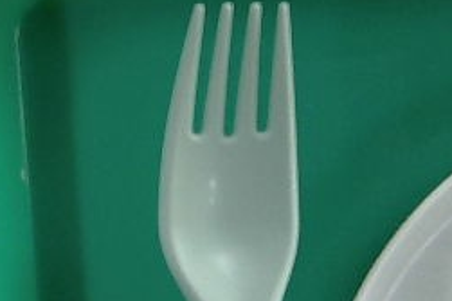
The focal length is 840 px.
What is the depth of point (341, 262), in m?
0.218
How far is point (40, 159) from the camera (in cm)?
21.2
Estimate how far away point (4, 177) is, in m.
0.203
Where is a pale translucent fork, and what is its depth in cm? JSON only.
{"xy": [229, 202], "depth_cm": 19.4}
